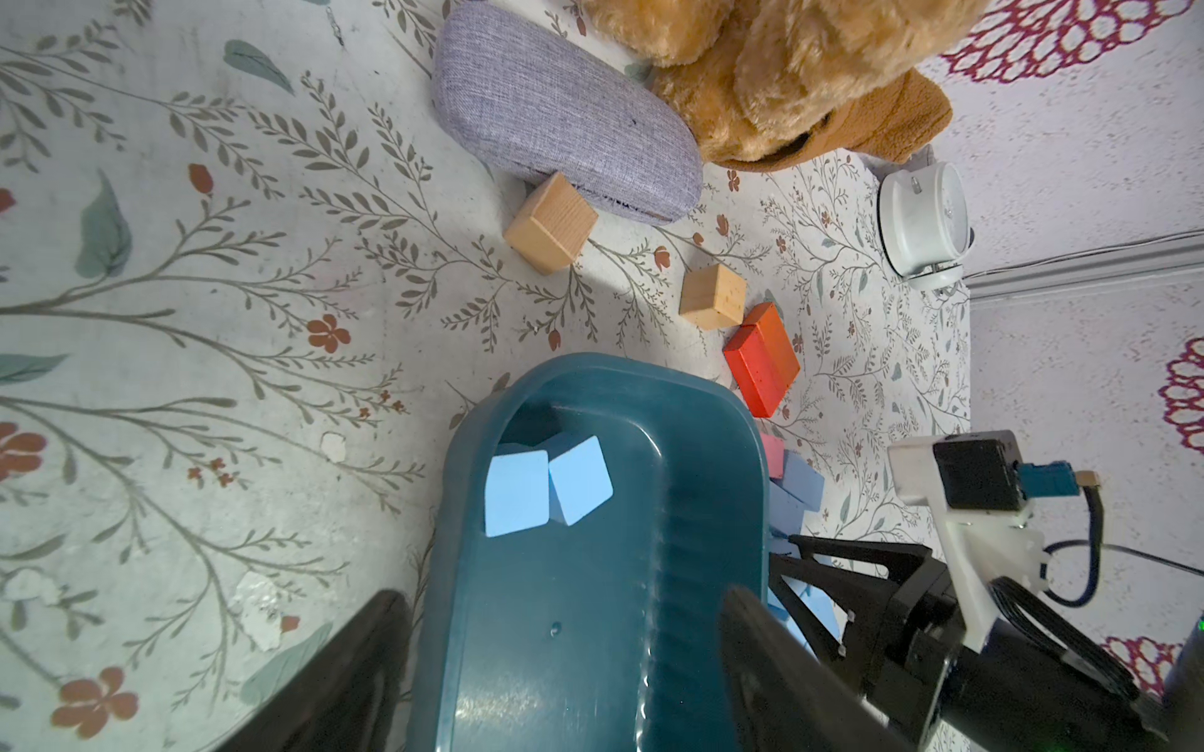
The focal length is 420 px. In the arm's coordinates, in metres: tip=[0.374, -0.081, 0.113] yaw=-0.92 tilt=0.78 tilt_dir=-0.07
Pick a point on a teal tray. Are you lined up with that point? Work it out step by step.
Teal tray: at (570, 638)
Going straight down, the gripper lands at: (438, 515)
Error right in the image ≈ 0.066 m
Error up in the image ≈ -0.064 m
Image right, in the arm's axes = (cos(yaw), sin(yaw)) = (cos(-0.92), sin(-0.92)) = (0.606, -0.796)
Image up, in the arm's axes = (-sin(yaw), cos(yaw)) = (0.796, 0.606)
Move = error right · image right + error up · image up = 0.066 · (0.606, -0.796) + (-0.064) · (0.796, 0.606) = (-0.011, -0.091) m
New position = tip + move = (0.374, -0.081) + (-0.011, -0.091) = (0.363, -0.172) m
Distance to move = √((-0.011)² + (-0.091)²) = 0.092 m
Lined up (within 0.02 m)? 0.092 ≥ 0.02, so no
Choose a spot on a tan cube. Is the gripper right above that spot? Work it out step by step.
Tan cube: at (549, 230)
Going straight down, the gripper lands at: (438, 515)
Error right in the image ≈ 0.039 m
Error up in the image ≈ 0.121 m
Image right, in the arm's axes = (cos(yaw), sin(yaw)) = (cos(-0.92), sin(-0.92)) = (0.606, -0.796)
Image up, in the arm's axes = (-sin(yaw), cos(yaw)) = (0.796, 0.606)
Move = error right · image right + error up · image up = 0.039 · (0.606, -0.796) + 0.121 · (0.796, 0.606) = (0.120, 0.042) m
New position = tip + move = (0.374, -0.081) + (0.120, 0.042) = (0.494, -0.039) m
Distance to move = √(0.120² + 0.042²) = 0.127 m
Lined up (within 0.02 m)? 0.127 ≥ 0.02, so no
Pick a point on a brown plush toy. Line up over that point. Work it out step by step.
Brown plush toy: at (762, 66)
Going straight down, the gripper lands at: (438, 515)
Error right in the image ≈ 0.124 m
Error up in the image ≈ 0.194 m
Image right, in the arm's axes = (cos(yaw), sin(yaw)) = (cos(-0.92), sin(-0.92)) = (0.606, -0.796)
Image up, in the arm's axes = (-sin(yaw), cos(yaw)) = (0.796, 0.606)
Move = error right · image right + error up · image up = 0.124 · (0.606, -0.796) + 0.194 · (0.796, 0.606) = (0.230, 0.019) m
New position = tip + move = (0.374, -0.081) + (0.230, 0.019) = (0.604, -0.062) m
Distance to move = √(0.230² + 0.019²) = 0.231 m
Lined up to begin with (within 0.02 m)? 0.231 ≥ 0.02, so no
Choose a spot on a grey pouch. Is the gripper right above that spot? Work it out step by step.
Grey pouch: at (533, 103)
Going straight down, the gripper lands at: (438, 515)
Error right in the image ≈ 0.026 m
Error up in the image ≈ 0.168 m
Image right, in the arm's axes = (cos(yaw), sin(yaw)) = (cos(-0.92), sin(-0.92)) = (0.606, -0.796)
Image up, in the arm's axes = (-sin(yaw), cos(yaw)) = (0.796, 0.606)
Move = error right · image right + error up · image up = 0.026 · (0.606, -0.796) + 0.168 · (0.796, 0.606) = (0.149, 0.081) m
New position = tip + move = (0.374, -0.081) + (0.149, 0.081) = (0.523, 0.000) m
Distance to move = √(0.149² + 0.081²) = 0.170 m
Lined up (within 0.02 m)? 0.170 ≥ 0.02, so no
